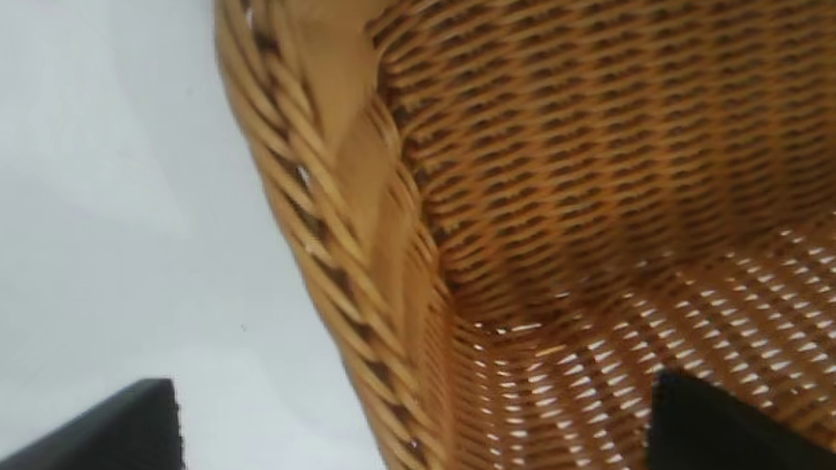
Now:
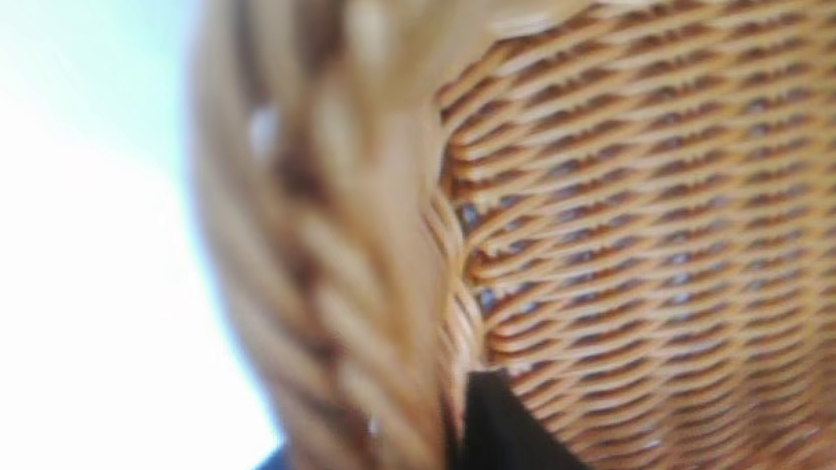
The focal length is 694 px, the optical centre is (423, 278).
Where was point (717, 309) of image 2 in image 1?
[590, 178]
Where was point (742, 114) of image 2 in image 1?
[587, 34]
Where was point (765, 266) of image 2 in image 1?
[621, 144]
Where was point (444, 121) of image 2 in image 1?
[375, 46]
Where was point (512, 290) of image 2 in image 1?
[438, 167]
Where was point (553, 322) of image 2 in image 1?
[470, 192]
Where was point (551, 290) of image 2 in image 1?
[465, 167]
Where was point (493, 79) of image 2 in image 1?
[407, 17]
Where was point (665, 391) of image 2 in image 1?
[560, 241]
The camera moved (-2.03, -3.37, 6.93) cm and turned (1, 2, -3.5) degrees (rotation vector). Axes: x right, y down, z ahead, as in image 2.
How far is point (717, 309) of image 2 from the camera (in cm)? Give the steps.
Same point in image 1: (590, 178)
Lens distortion: small
Corrected for the turn = (590, 178) rotated by (-1, -2, 3.5) degrees = (570, 201)
Disparity in x = 570 - 717 = -147 px
Pixels from centre = 570 - 423 = 147 px
Depth = (focal length * move right - pixels from centre * move ahead) / disparity = (694 * (-2.03) - 147 * 6.93) / (-147) = (-1408.82 - 1018.71) / (-147) = -2427.53 / (-147) = 16.5 cm
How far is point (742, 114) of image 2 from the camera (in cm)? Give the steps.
Same point in image 1: (587, 34)
Lens distortion: small
Corrected for the turn = (587, 34) rotated by (-1, -2, 3.5) degrees = (575, 59)
Disparity in x = 575 - 742 = -167 px
Pixels from centre = 575 - 423 = 152 px
Depth = (focal length * move right - pixels from centre * move ahead) / disparity = (694 * (-2.03) - 152 * 6.93) / (-167) = (-1408.82 - 1053.36) / (-167) = -2462.18 / (-167) = 14.7 cm
